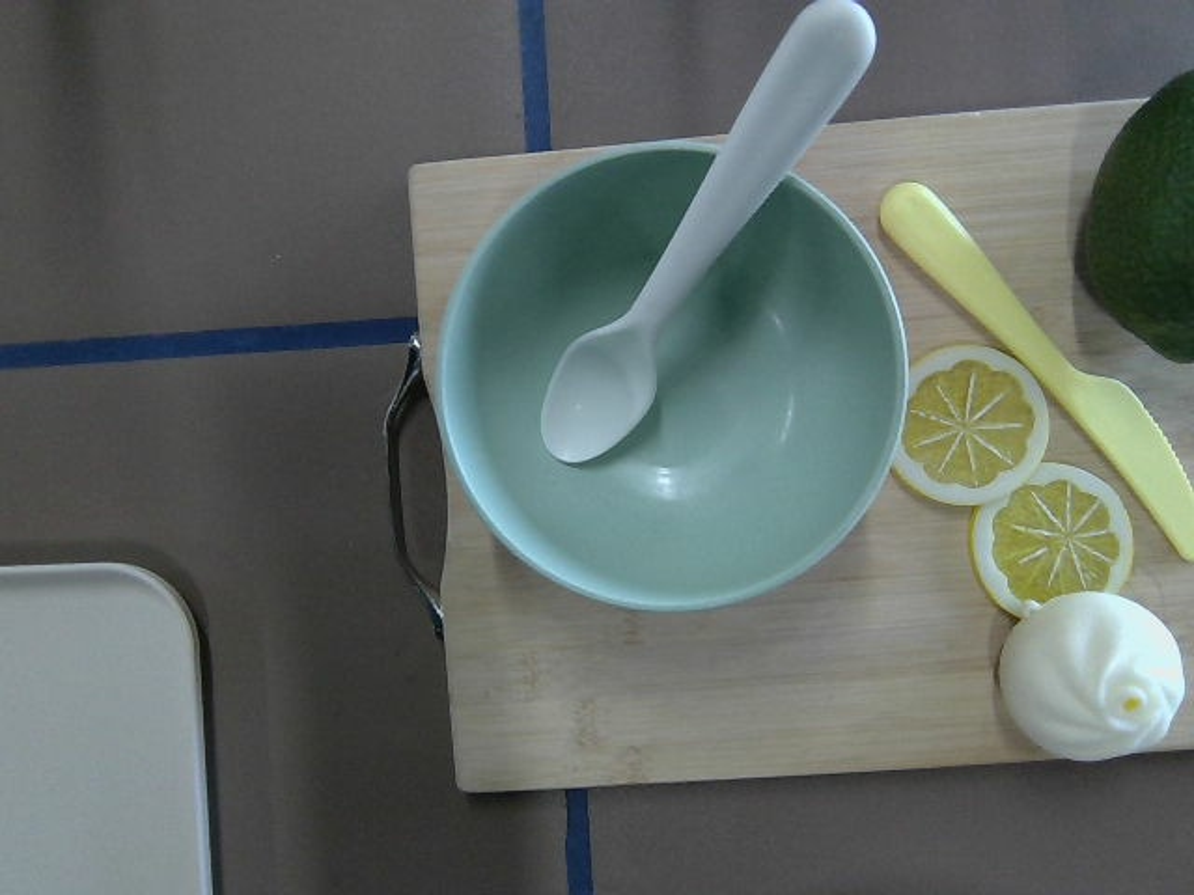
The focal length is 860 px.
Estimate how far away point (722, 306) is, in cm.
29.4
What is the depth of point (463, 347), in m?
0.26
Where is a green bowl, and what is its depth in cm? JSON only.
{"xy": [756, 461], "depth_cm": 28.9}
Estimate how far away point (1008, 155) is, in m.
0.31
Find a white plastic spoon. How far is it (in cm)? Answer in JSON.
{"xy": [603, 381], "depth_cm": 28.7}
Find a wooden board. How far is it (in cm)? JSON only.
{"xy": [855, 670], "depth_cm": 32.1}
